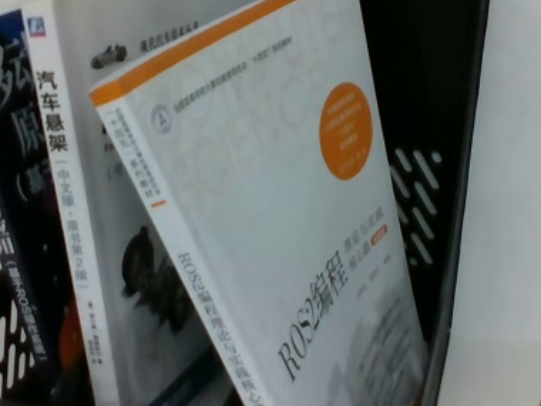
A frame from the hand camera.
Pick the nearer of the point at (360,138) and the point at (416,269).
The point at (360,138).
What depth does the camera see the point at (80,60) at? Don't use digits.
Thirty-seven centimetres.
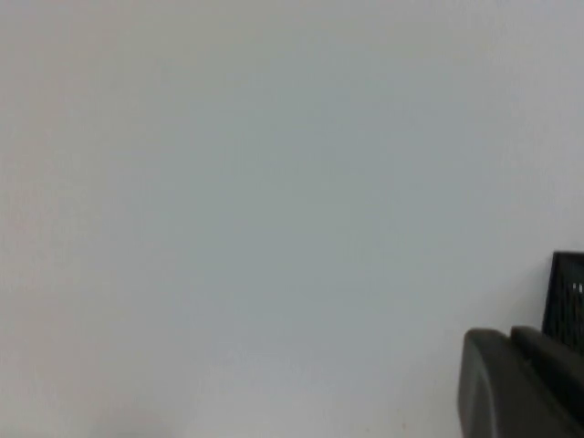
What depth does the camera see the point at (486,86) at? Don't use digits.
Fifty-six centimetres.
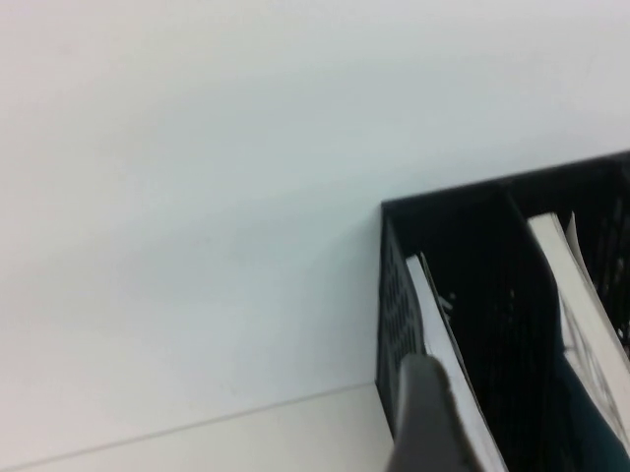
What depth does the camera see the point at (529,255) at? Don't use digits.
Forty centimetres.
